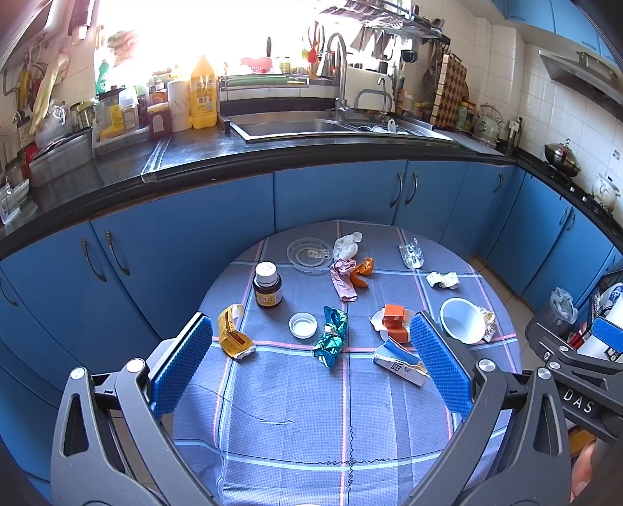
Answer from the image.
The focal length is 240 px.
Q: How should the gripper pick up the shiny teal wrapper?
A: Pinch it gently from the sides
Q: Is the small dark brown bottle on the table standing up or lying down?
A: The brown bottle is standing upright.
Q: If I drew a straight line from the thing at (442,279) to the blue checked cloth at (296,420), how long would it be in centimeters?
A: 36.6
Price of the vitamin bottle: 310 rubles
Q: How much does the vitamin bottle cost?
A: 310 rubles
Q: What would you say the width of the brown medicine bottle at (267,285) is in centimeters?
A: 4.3
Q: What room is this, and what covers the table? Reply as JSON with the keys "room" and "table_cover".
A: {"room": "kitchen", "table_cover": "blue checked tablecloth"}
